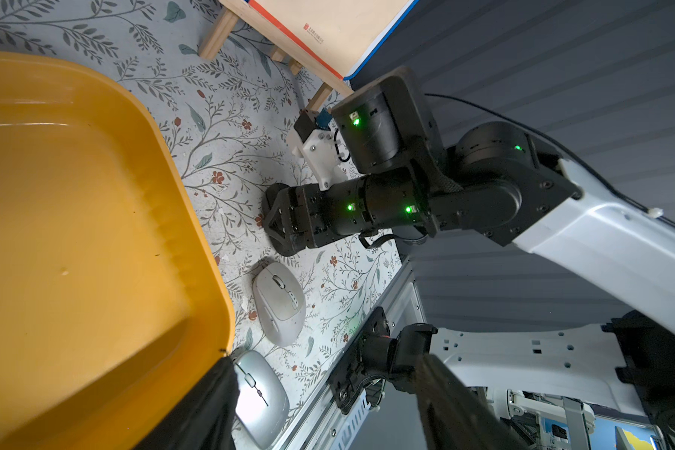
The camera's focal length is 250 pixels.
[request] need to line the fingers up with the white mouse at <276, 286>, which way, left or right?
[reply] Left
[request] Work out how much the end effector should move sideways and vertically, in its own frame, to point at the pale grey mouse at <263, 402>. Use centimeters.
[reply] 6.7 centimeters to the left and 20.6 centimeters down
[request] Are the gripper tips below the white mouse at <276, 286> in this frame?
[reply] Yes
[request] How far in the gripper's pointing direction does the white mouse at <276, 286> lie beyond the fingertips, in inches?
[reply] Roughly 7.2 inches
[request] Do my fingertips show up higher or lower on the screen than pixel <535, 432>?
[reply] Higher
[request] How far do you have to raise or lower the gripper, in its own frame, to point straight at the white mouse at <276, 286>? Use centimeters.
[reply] 11.6 centimeters down
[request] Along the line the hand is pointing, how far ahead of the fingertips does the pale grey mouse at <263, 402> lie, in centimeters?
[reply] Roughly 10.6 centimeters
